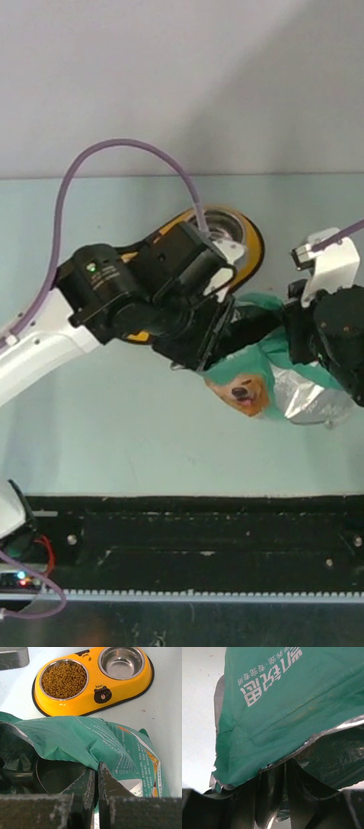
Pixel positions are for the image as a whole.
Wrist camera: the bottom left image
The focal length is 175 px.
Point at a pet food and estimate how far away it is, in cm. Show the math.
Pixel: (63, 679)
Edges: (41, 679), (87, 679)
Apparent size = 87 - 41 = 46 px
True size ≈ 13.2 cm
Depth = focal length × true size / apparent size = 175 × 13.2 / 46 = 50.2 cm
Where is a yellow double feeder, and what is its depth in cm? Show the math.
Pixel: (115, 689)
Edges: (32, 698), (151, 663)
Apparent size = √((151 - 32)² + (698 - 663)²) = 124 px
True size ≈ 36.5 cm
Depth = focal length × true size / apparent size = 175 × 36.5 / 124 = 51.5 cm
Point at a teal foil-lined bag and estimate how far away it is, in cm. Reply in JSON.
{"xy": [87, 738], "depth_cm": 15.2}
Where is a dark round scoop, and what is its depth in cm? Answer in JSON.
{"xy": [54, 775], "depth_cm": 20.6}
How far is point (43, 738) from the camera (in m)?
0.134
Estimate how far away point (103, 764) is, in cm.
13.3
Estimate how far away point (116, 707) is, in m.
0.507
